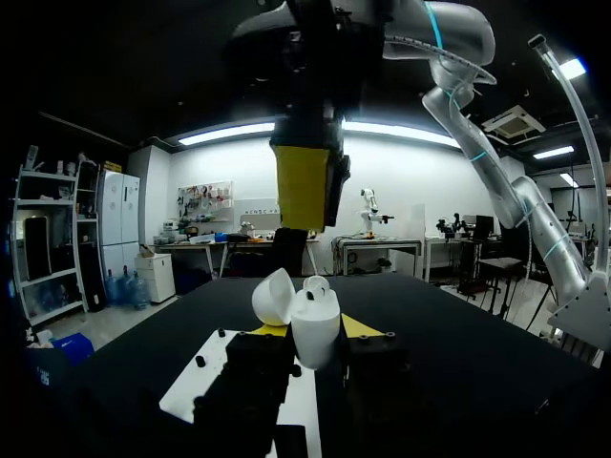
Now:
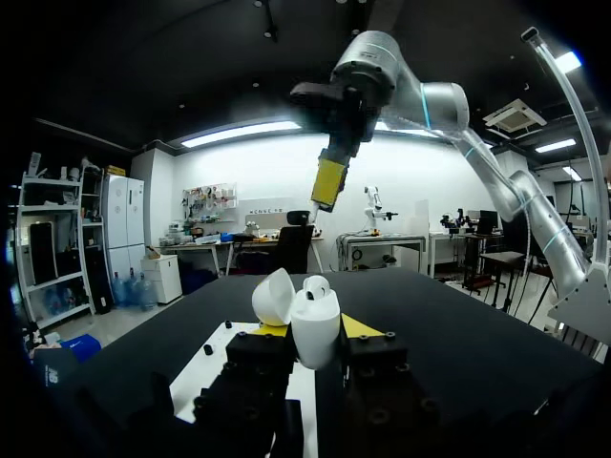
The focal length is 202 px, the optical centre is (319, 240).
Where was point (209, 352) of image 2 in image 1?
[201, 363]
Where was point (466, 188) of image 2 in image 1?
[463, 193]
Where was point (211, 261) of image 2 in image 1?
[205, 261]
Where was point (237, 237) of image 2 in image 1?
[231, 237]
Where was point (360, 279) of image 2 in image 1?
[357, 281]
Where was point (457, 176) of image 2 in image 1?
[455, 180]
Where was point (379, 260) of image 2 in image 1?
[374, 263]
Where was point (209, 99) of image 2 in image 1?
[208, 97]
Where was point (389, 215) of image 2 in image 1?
[385, 218]
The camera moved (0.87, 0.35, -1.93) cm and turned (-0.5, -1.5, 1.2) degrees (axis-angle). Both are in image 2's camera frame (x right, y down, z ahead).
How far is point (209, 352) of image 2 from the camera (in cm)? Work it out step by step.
Same point in image 1: (201, 363)
Lens distortion: too large to triangulate
Depth ≈ 20.4 cm
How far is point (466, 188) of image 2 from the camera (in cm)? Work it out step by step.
Same point in image 1: (463, 193)
Lens distortion: too large to triangulate
Depth ≈ 304.6 cm
